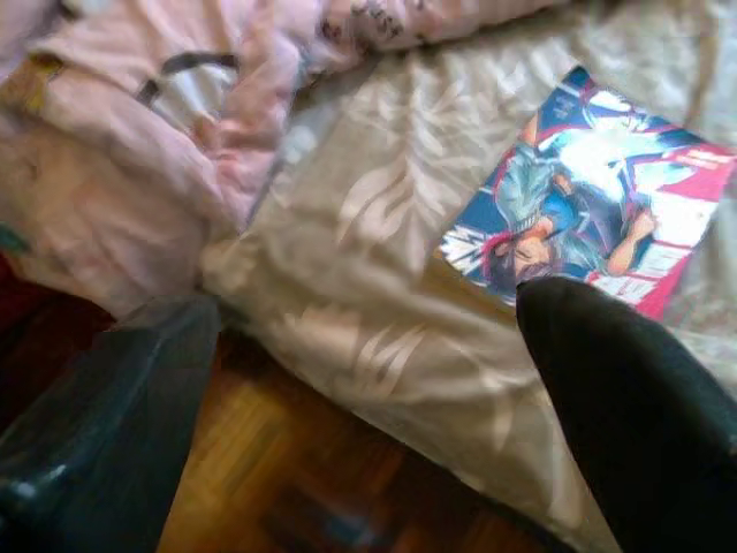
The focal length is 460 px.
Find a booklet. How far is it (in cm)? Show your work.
Location: (599, 196)
Edges: (502, 161), (686, 264)
Size in the image = √((686 - 502)² + (264 - 161)²) = 211 px
True size ≈ 13.2 cm
Depth = focal length × true size / size in the image = 460 × 13.2 / 211 = 28.8 cm
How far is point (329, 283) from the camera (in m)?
0.313
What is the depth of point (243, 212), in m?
0.326
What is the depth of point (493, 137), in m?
0.323
